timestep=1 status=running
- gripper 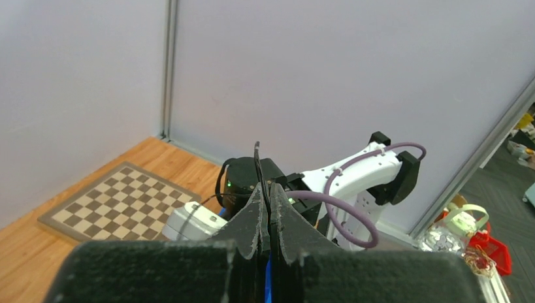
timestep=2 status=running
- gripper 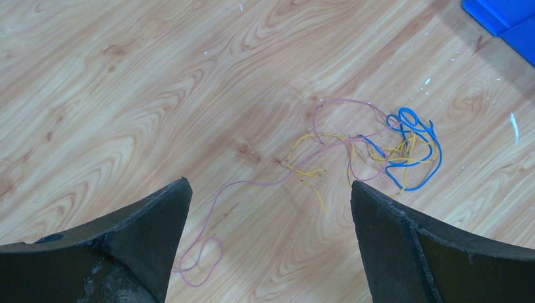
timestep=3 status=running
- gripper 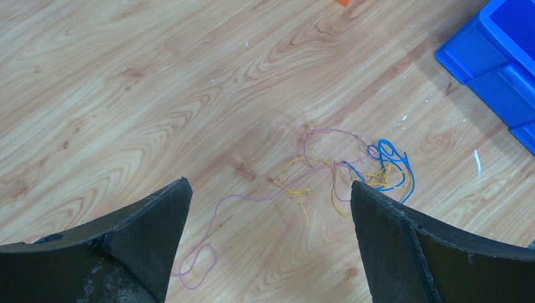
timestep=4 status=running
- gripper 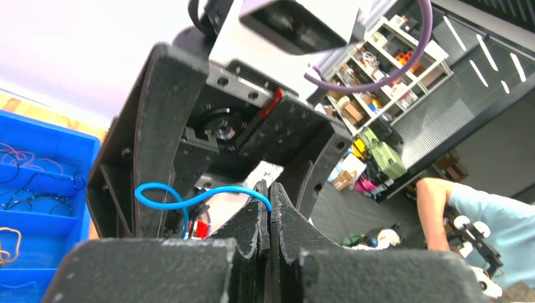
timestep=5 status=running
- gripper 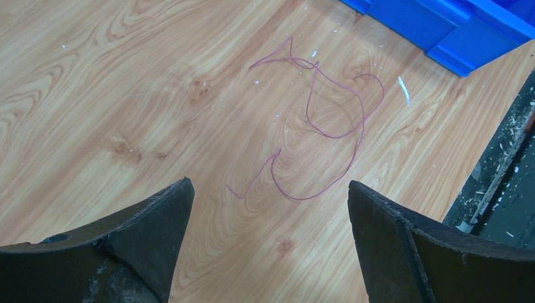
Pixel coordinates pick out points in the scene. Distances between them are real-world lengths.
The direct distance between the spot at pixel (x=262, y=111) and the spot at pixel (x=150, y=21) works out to 143 mm.
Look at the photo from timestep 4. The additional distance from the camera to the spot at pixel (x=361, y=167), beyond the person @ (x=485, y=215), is 3081 mm.
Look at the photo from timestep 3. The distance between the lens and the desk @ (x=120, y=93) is 342 mm.
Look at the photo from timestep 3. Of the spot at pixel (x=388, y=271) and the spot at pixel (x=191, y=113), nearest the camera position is the spot at pixel (x=388, y=271).
